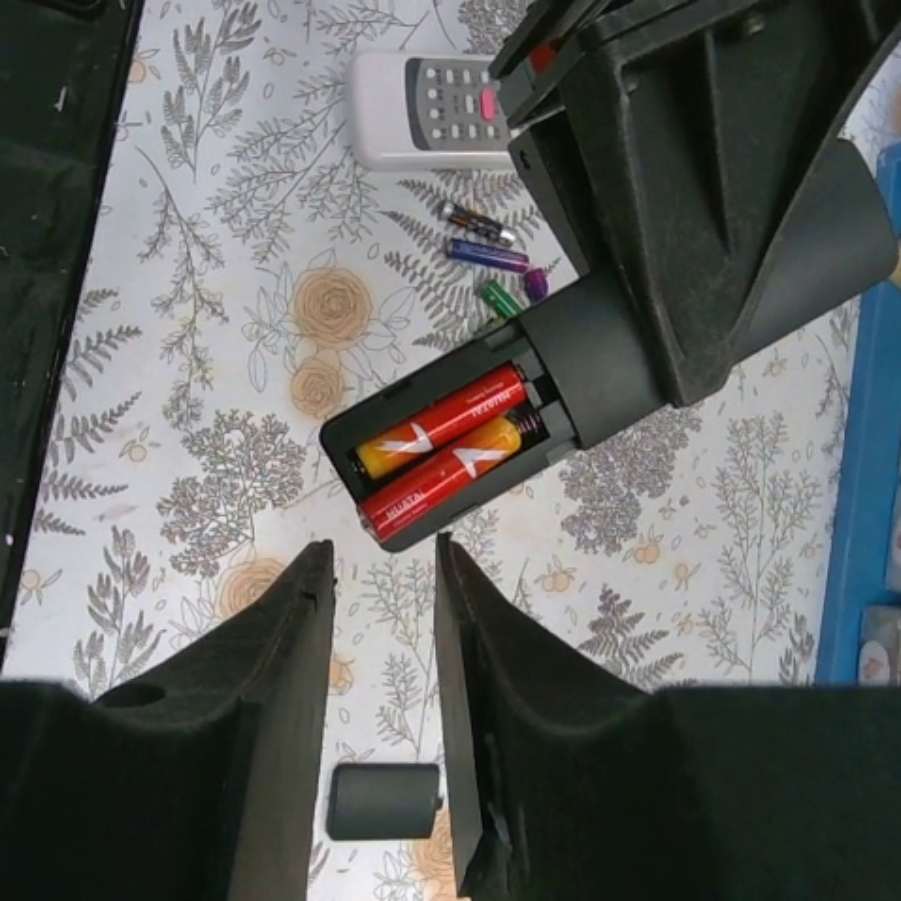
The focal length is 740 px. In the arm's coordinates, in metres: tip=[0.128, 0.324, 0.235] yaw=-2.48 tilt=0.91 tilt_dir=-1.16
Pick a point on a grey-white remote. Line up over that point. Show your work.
Grey-white remote: at (425, 85)
Spot straight below the gripper: (250, 501)
Gap right in the image ≈ 0.079 m
Gap up in the image ≈ 0.203 m
Image right, in the arm's axes = (cos(yaw), sin(yaw)) = (cos(-2.48), sin(-2.48)) = (-0.789, -0.614)
Image up, in the arm's axes = (-sin(yaw), cos(yaw)) = (0.614, -0.789)
Move = gap right * image right + gap up * image up = 0.079 * (-0.789, -0.614) + 0.203 * (0.614, -0.789) = (0.062, -0.209) m
New position = tip + move = (0.128, 0.324) + (0.062, -0.209) = (0.190, 0.115) m
Length of the move = sqrt(0.062^2 + (-0.209)^2) = 0.218 m
Lined up before the move (within 0.02 m)? 0.218 >= 0.02, so no
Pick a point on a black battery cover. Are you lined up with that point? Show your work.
Black battery cover: at (385, 800)
Spot straight below the gripper: (250, 501)
Gap right in the image ≈ 0.070 m
Gap up in the image ≈ -0.154 m
Image right, in the arm's axes = (cos(yaw), sin(yaw)) = (cos(-2.48), sin(-2.48)) = (-0.789, -0.614)
Image up, in the arm's axes = (-sin(yaw), cos(yaw)) = (0.614, -0.789)
Move = gap right * image right + gap up * image up = 0.070 * (-0.789, -0.614) + (-0.154) * (0.614, -0.789) = (-0.150, 0.079) m
New position = tip + move = (0.128, 0.324) + (-0.150, 0.079) = (-0.022, 0.403) m
Length of the move = sqrt((-0.150)^2 + 0.079^2) = 0.170 m
Lined up (within 0.02 m)? 0.170 >= 0.02, so no
